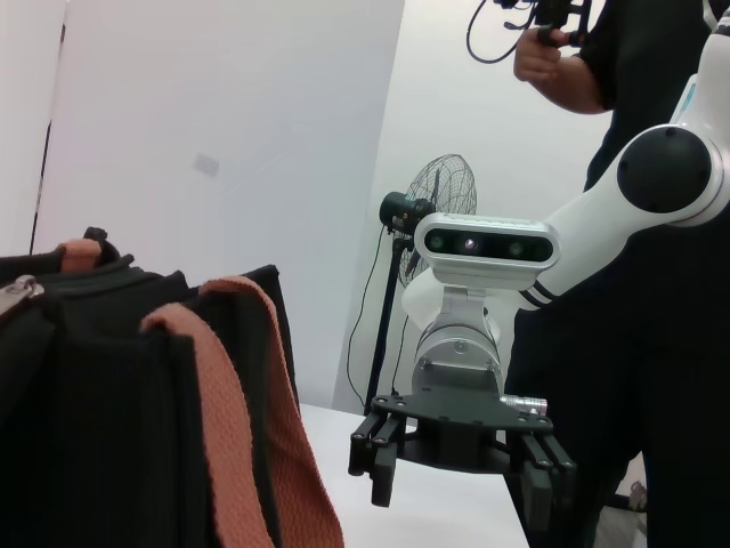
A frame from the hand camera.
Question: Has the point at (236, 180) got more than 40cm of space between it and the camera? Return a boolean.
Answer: true

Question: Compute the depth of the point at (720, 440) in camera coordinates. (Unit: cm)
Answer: 85.3cm

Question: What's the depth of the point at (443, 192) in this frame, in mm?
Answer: 2671mm

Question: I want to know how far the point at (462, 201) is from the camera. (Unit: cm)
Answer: 267.1cm

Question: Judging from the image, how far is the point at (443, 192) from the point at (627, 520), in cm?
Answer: 133.1cm

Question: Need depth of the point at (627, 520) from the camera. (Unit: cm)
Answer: 240.4cm

